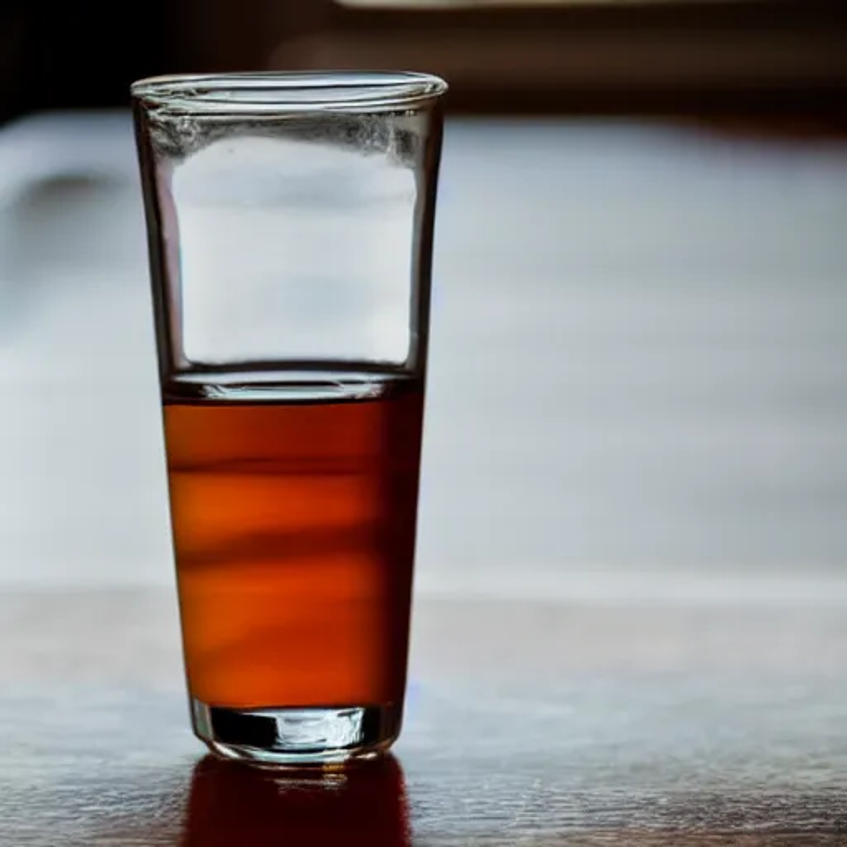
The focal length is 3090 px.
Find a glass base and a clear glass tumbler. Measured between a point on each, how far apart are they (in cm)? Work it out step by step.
Glass base: pixel (296, 733), depth ≈ 65.0 cm
Clear glass tumbler: pixel (291, 391), depth ≈ 64.8 cm
Gap in the image plane ≈ 7.2 cm
Depth gap = 65.0 - 64.8 = 0.2 cm
Straight-line distance = √(gap in the image plane² + depth gap²) = √(7.2² + 0.2²) = 7.2 cm
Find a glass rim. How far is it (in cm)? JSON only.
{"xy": [288, 91], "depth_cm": 64.4}
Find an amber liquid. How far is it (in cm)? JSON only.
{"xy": [296, 546], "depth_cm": 64.6}
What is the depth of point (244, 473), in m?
0.645
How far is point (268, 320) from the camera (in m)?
0.650
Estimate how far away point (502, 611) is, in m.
0.764
